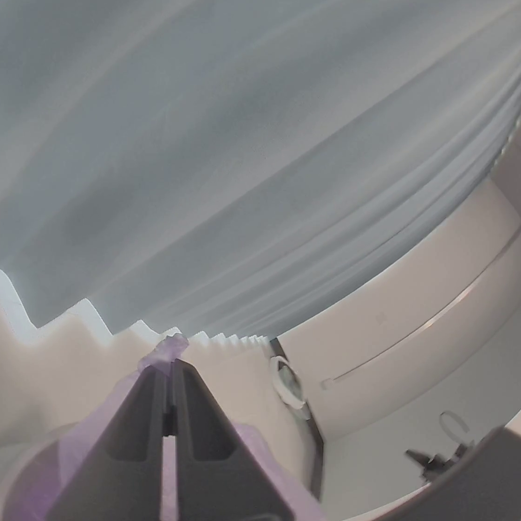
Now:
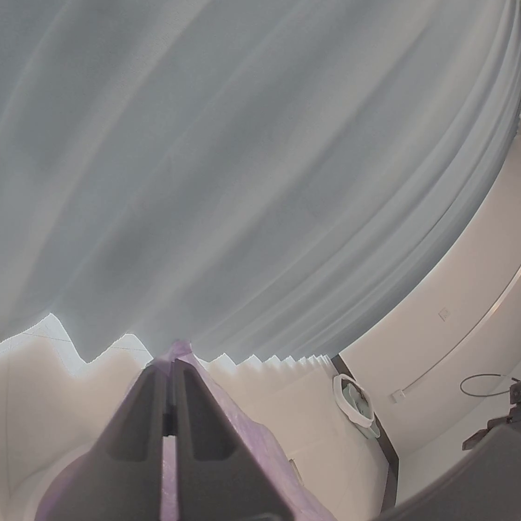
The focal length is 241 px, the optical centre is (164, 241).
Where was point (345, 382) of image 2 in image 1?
[281, 364]
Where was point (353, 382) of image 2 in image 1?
[288, 365]
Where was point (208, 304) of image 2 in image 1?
[170, 277]
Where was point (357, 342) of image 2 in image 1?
[295, 329]
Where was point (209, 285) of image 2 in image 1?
[174, 258]
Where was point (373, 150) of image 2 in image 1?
[364, 157]
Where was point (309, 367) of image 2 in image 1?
[249, 345]
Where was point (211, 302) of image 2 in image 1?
[174, 276]
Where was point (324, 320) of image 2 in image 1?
[273, 306]
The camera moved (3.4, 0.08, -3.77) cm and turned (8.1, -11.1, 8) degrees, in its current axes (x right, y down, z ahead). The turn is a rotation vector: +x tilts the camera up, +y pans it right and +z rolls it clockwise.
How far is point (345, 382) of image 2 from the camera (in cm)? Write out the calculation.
Same point in image 1: (281, 364)
Lens distortion: too large to triangulate
Depth ≈ 135.1 cm
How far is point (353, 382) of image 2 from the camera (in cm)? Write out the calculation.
Same point in image 1: (288, 365)
Lens distortion: too large to triangulate
Depth ≈ 135.2 cm
